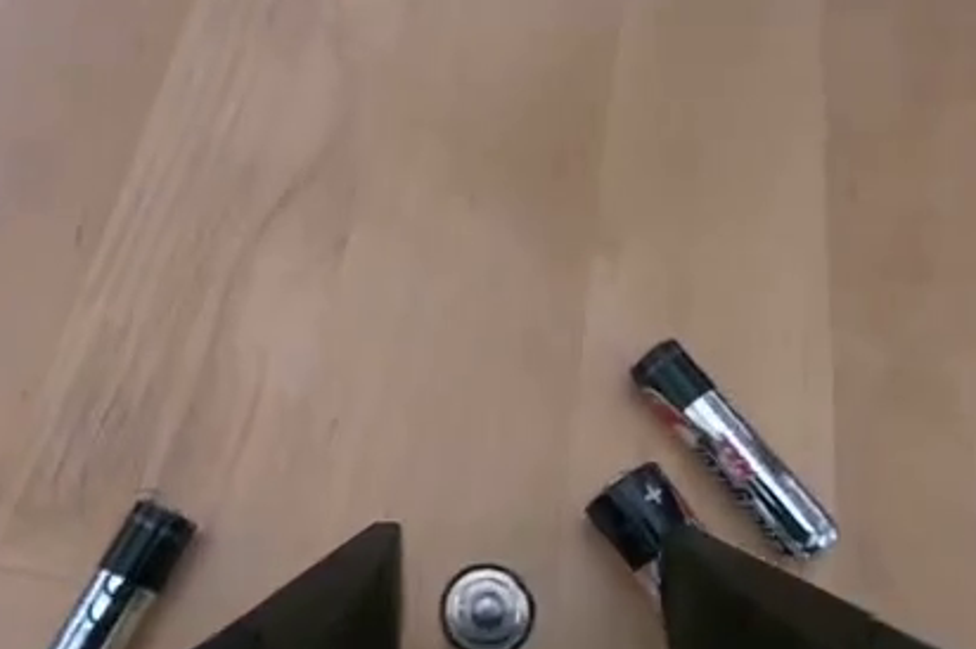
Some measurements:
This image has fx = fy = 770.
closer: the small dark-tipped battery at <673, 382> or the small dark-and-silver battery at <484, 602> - the small dark-and-silver battery
